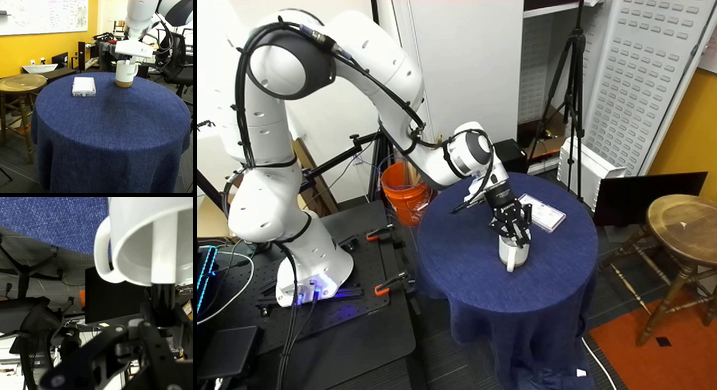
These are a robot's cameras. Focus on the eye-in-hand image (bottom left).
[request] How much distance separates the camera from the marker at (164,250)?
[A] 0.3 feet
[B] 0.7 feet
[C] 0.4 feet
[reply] [C]
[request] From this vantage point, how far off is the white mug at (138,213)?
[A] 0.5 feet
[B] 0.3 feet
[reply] [B]
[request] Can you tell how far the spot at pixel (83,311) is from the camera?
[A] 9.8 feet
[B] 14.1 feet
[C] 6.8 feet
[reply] [A]
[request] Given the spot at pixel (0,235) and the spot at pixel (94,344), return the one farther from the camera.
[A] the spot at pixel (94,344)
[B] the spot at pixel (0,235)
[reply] [B]
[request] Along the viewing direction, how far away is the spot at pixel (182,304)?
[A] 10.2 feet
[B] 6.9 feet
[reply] [A]
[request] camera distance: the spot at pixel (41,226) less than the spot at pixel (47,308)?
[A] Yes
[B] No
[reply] [A]
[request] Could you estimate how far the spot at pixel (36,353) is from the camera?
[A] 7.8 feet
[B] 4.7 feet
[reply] [B]
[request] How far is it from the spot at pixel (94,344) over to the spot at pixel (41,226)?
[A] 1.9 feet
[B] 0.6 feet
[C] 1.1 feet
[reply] [B]
